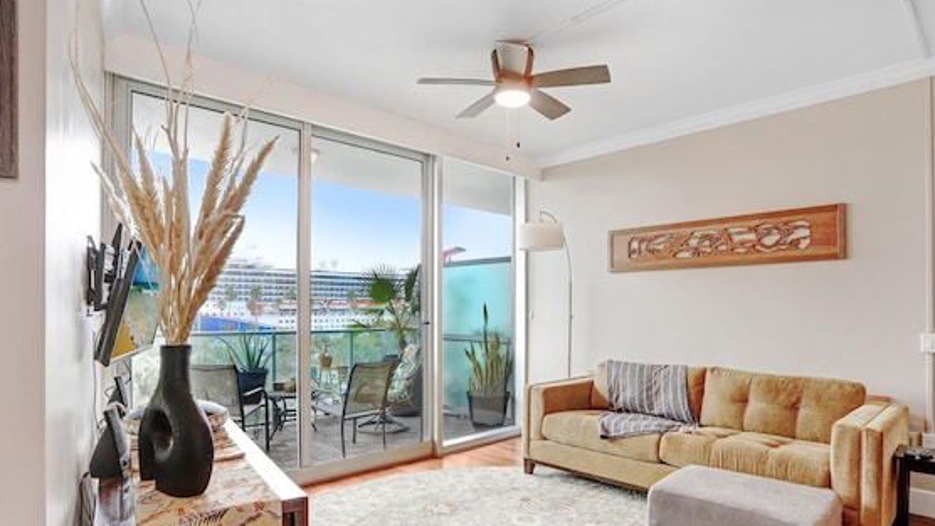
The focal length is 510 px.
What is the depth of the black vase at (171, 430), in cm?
120.7
